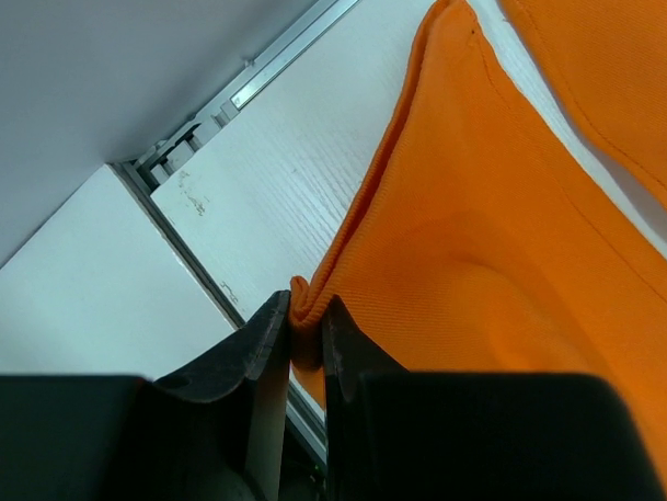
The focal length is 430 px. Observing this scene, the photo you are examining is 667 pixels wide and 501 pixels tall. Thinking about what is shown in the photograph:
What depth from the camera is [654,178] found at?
0.24 metres

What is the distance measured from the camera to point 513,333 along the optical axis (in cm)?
26.4

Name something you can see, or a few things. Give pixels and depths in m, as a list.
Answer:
- metal rail [274, 65]: 0.293 m
- trousers [493, 235]: 0.257 m

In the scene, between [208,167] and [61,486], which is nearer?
[61,486]

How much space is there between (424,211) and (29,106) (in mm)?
216

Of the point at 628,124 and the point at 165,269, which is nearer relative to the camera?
the point at 628,124

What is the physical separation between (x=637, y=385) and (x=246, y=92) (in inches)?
12.74

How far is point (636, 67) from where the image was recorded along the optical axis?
0.23 m

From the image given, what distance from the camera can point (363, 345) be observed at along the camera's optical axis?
95 millimetres

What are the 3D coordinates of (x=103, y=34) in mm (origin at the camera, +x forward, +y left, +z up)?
(208, 114, 107)

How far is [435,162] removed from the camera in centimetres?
23.9

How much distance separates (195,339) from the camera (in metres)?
0.33

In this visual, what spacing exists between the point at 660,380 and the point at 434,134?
212 mm

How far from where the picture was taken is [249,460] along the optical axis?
0.07 meters

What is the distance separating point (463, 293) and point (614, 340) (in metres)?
0.11

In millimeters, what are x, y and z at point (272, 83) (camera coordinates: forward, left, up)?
(284, 41, 111)

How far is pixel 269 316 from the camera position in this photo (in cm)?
11.6
